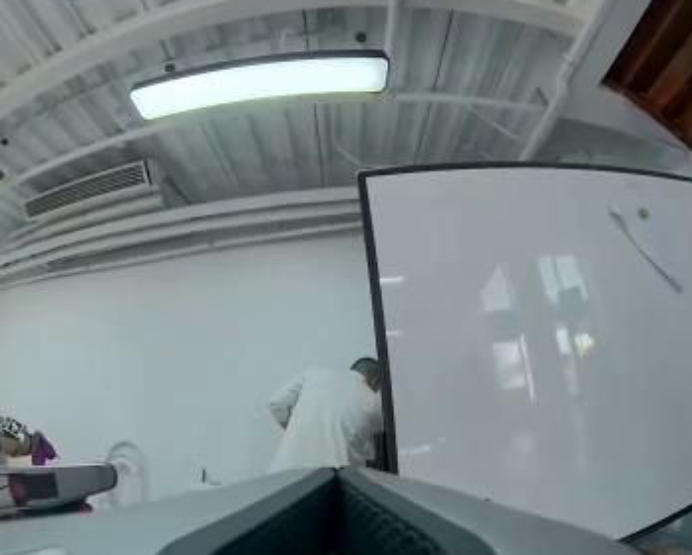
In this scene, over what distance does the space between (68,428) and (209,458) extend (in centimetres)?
155.4

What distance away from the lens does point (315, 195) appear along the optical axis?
205.8 centimetres

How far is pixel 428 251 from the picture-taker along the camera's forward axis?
622 millimetres

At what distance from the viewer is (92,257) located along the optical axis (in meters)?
2.56

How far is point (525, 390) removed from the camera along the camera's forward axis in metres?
0.49

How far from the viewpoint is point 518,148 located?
198.7 cm

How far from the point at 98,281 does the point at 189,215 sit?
4.762 feet

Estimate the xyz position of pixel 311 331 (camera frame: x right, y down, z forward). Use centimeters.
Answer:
(-26.3, 40.3, 222.4)

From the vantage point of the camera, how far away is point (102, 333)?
228.2cm

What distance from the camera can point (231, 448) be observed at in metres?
1.88

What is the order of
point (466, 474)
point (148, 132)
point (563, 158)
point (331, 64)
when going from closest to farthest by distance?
point (466, 474)
point (331, 64)
point (148, 132)
point (563, 158)

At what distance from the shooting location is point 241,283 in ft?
7.93

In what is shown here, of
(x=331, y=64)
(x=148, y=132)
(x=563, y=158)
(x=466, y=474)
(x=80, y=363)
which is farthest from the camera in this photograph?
(x=80, y=363)

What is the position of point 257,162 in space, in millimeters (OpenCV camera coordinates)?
(-655, -878, 2177)

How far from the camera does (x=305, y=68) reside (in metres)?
1.20

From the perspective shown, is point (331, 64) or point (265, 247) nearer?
point (331, 64)

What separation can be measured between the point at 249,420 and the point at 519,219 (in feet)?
6.87

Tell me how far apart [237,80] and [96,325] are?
99.86 inches

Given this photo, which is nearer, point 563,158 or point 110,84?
point 110,84

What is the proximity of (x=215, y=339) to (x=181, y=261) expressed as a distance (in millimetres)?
838

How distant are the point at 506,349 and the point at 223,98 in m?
1.53

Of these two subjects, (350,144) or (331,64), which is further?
(350,144)

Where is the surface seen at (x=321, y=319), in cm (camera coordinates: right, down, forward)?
(-18.9, 31.6, 225.9)
